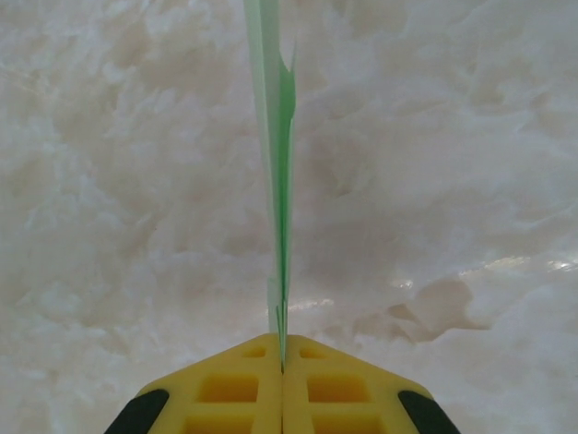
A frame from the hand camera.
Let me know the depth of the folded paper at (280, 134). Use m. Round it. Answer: 0.22 metres
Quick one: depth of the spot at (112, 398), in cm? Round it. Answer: 24 centimetres
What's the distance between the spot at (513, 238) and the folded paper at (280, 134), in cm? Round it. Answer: 14 centimetres
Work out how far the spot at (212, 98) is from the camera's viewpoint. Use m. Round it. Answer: 0.24 metres
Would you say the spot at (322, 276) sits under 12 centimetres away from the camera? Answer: No
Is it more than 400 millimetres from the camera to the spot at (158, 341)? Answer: No
